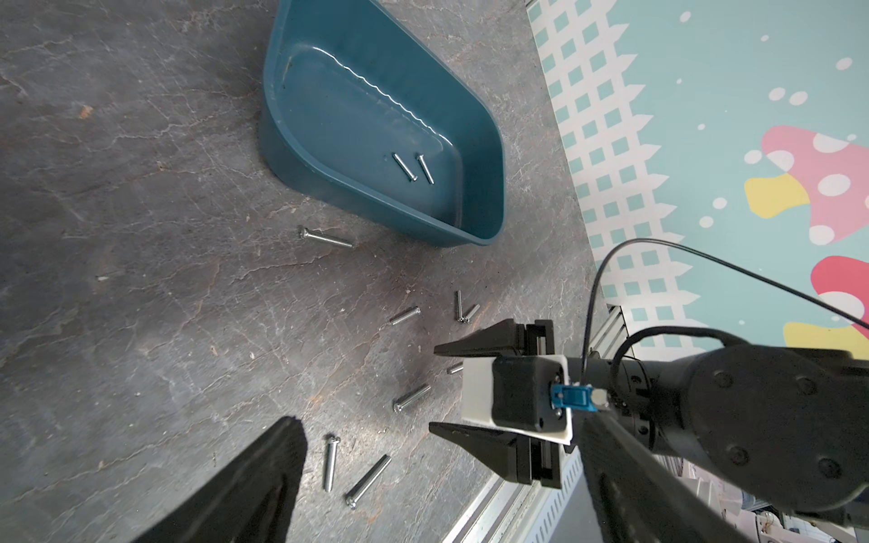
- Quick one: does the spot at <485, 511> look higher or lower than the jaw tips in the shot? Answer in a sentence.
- The spot at <485, 511> is lower in the shot.
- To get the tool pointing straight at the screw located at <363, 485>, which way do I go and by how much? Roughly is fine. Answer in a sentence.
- Along its own axes, the gripper should go toward the screw located at <363, 485> by 6 centimeters left and 16 centimeters down.
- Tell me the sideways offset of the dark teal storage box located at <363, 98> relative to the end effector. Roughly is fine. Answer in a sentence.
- The arm's lateral step to align the jaws with the dark teal storage box is 7 centimeters left.
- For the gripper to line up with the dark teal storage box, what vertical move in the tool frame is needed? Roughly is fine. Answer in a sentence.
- Measured in the wrist cam image, the dark teal storage box's vertical distance from the end effector's aim line is 9 centimeters up.
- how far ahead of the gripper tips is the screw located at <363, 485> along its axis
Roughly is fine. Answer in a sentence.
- Projected onto the approach axis, the distance from the fingertips to the screw located at <363, 485> comes to 7 centimeters.
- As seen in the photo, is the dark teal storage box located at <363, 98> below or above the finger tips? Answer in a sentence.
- The dark teal storage box located at <363, 98> appears above the finger tips in the photo.
